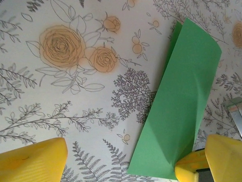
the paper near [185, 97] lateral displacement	right: 68 millimetres
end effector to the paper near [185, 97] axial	118 millimetres
